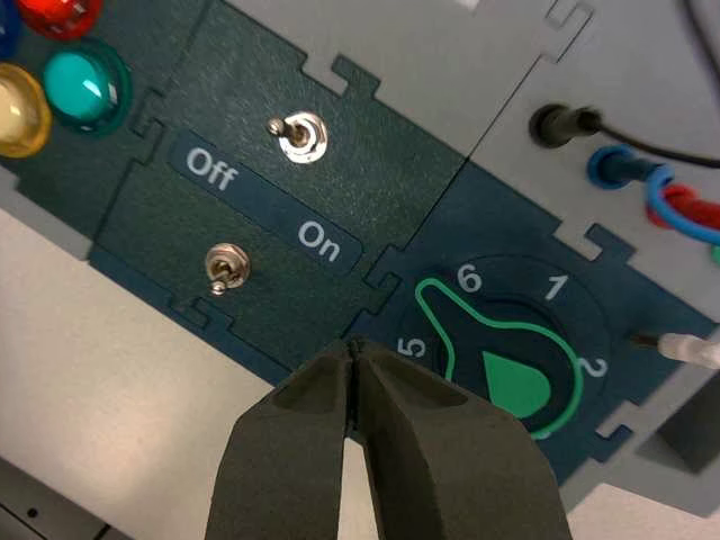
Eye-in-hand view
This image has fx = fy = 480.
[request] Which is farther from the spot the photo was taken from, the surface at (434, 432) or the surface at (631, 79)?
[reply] the surface at (631, 79)
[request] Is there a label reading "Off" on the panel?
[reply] Yes, there is.
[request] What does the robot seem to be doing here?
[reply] Operating controls on a panel
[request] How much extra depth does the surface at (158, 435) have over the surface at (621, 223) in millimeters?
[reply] 138 mm
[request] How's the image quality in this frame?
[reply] It's a bit soft and grainy, but the panel labels are still readable.
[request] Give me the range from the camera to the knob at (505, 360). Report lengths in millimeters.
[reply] 152 mm
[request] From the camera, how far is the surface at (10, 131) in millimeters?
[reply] 161 mm
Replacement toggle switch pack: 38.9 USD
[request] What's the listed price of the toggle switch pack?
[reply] 38.9 USD
